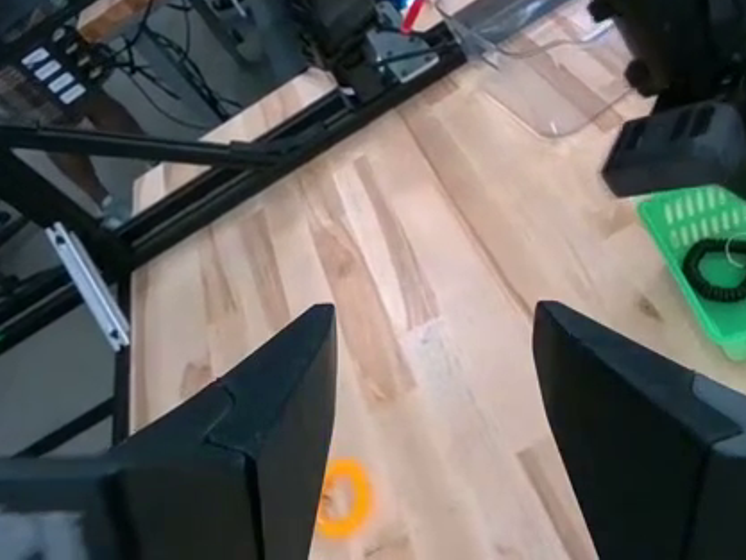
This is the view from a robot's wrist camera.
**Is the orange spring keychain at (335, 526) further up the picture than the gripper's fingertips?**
no

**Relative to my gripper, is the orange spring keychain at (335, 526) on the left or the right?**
left

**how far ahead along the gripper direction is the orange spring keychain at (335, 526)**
213 mm

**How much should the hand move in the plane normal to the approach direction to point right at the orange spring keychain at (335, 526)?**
left 50 mm and down 277 mm

